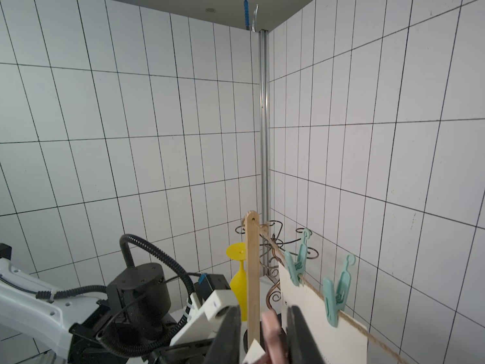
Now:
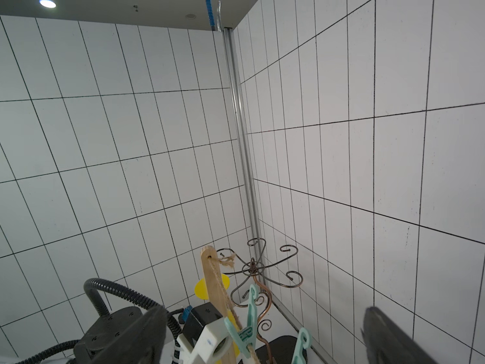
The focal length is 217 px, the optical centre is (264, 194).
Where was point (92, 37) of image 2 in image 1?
[149, 22]
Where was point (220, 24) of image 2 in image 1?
[256, 25]
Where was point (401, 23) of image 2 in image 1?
[427, 51]
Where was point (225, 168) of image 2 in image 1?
[246, 157]
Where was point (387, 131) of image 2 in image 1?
[406, 134]
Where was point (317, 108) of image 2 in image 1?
[345, 110]
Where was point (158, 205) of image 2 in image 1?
[185, 182]
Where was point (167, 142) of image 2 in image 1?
[200, 126]
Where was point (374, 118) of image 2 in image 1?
[395, 123]
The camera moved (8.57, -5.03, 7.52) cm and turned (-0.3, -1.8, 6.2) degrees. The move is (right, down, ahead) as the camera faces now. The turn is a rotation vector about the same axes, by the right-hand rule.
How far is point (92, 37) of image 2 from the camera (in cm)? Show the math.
Match in image 1: (149, 22)
Lens distortion: small, but non-square pixels can throw off triangulation
Depth ≈ 56.9 cm
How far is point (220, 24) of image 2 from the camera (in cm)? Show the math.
Match in image 1: (256, 25)
Lens distortion: small, but non-square pixels can throw off triangulation
Depth ≈ 81.5 cm
